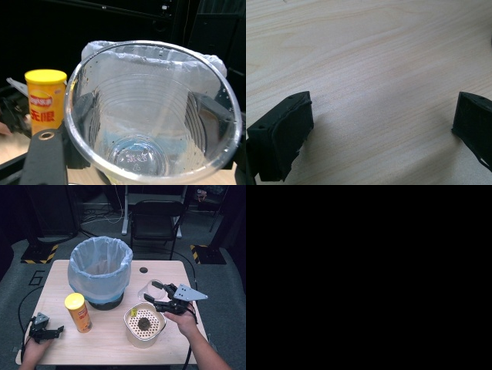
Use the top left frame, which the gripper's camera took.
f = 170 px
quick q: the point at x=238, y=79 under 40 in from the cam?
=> no
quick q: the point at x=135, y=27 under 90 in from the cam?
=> yes
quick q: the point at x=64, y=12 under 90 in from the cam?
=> yes
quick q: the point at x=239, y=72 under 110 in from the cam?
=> yes
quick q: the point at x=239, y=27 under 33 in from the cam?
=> no
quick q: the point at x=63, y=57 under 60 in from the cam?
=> yes
